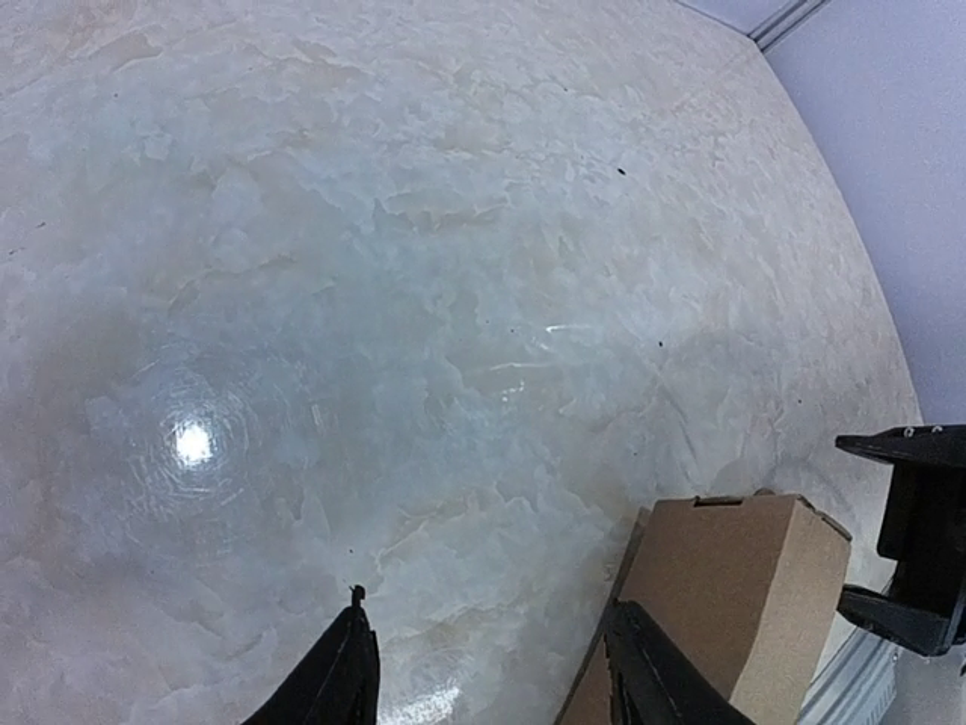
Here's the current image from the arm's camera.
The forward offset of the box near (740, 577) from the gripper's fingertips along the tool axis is 6.7 cm.
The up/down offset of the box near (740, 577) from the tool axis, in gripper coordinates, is 7.3 cm down.
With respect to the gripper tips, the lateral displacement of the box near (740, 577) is 10.2 cm to the right.
